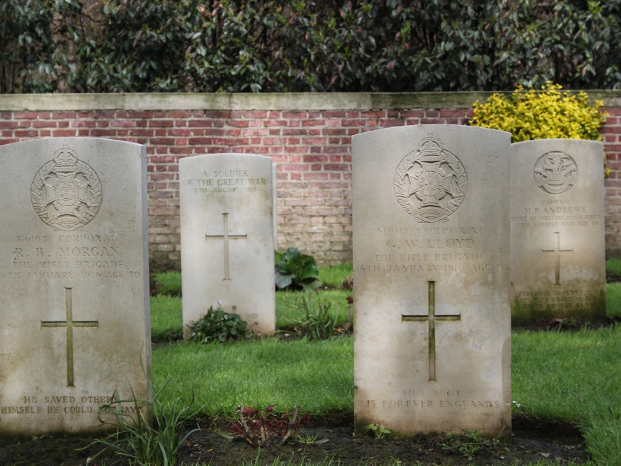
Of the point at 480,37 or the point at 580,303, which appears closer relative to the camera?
the point at 580,303

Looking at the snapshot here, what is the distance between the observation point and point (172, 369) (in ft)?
14.4

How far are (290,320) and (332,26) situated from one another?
18.2 ft

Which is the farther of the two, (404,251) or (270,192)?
(270,192)

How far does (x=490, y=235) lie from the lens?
3384 millimetres

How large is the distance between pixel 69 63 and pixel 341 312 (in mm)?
7579

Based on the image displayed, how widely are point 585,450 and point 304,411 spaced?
4.59ft

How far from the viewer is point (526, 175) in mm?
5926

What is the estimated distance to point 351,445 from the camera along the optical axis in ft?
10.8

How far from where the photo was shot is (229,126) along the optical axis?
8.93m

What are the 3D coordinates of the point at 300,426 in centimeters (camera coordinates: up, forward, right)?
(-95, 331, -5)

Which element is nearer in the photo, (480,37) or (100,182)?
(100,182)

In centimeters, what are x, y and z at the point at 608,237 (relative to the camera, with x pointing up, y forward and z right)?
(-6, 903, 397)

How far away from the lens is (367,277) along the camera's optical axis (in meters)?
3.44

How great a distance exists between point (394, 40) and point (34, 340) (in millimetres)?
8048

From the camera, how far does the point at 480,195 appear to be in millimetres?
3383

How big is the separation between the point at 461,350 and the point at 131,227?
178 cm

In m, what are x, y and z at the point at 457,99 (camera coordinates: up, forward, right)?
(1.77, 8.97, 1.96)

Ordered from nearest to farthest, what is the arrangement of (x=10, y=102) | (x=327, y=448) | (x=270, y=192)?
(x=327, y=448), (x=270, y=192), (x=10, y=102)

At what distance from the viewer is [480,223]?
133 inches

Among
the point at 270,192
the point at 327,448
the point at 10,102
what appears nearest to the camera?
the point at 327,448

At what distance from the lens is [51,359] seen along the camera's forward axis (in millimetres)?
3441

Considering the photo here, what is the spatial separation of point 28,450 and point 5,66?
10.3 meters
